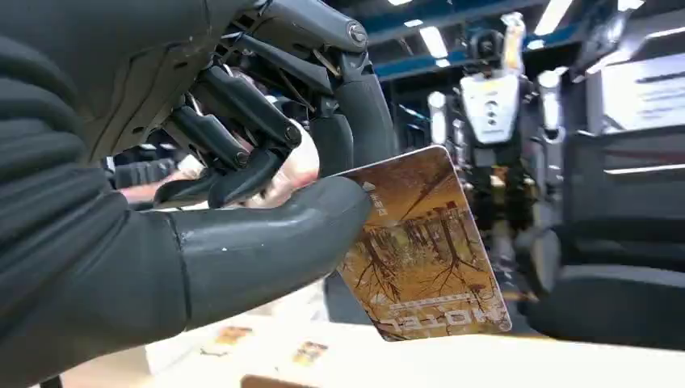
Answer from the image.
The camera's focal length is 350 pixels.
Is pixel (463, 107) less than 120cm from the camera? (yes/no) no
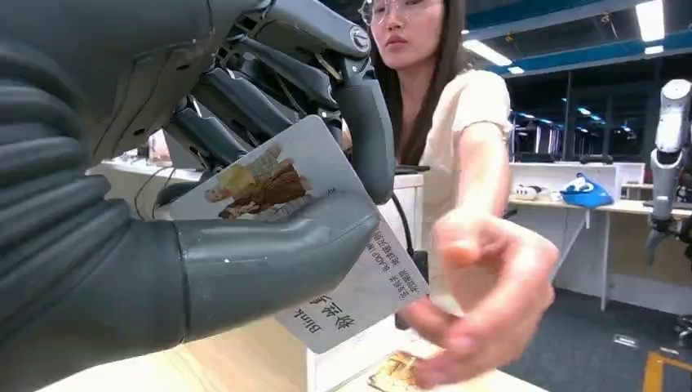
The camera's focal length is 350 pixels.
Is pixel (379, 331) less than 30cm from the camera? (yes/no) no
